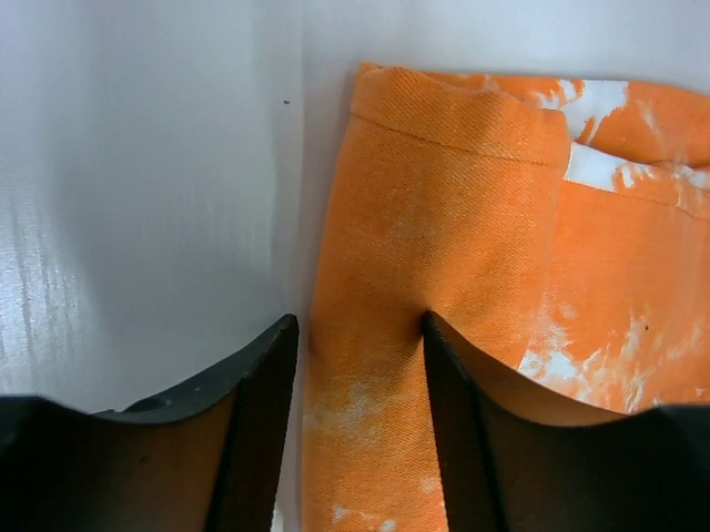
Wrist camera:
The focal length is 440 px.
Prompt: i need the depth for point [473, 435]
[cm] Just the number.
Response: 8.1

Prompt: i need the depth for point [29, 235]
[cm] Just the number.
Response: 11.2

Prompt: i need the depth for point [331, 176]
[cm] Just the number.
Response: 15.1

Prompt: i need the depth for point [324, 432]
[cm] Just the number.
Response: 14.7

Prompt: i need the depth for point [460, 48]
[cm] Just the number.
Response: 16.8

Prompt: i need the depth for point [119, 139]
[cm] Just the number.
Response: 11.7

